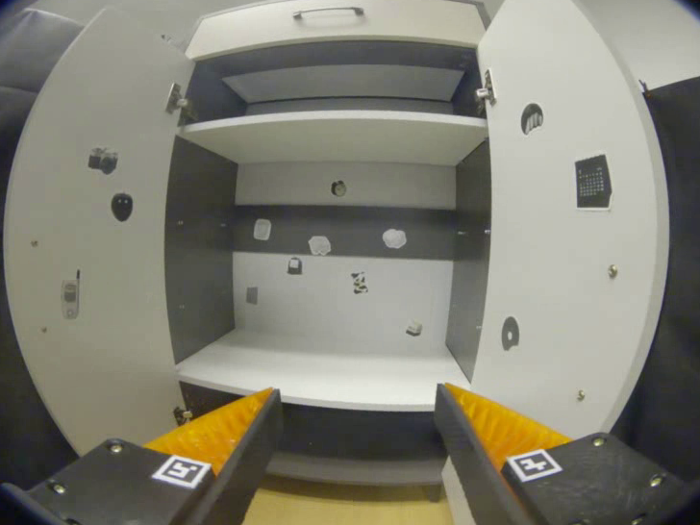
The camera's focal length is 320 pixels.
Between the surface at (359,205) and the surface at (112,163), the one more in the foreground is the surface at (112,163).
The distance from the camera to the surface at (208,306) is 0.590m.
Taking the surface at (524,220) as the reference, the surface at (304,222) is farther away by 0.415m.
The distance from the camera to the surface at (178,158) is 0.419m.
